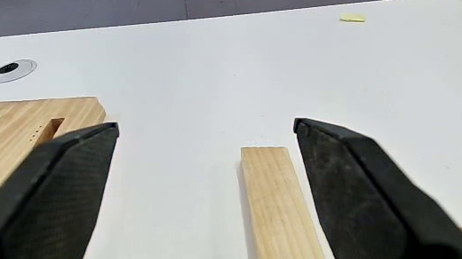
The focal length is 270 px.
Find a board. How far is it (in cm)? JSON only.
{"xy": [288, 248], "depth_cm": 15.3}
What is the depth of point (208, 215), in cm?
18.8
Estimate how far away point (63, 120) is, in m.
0.251
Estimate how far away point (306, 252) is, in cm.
15.2
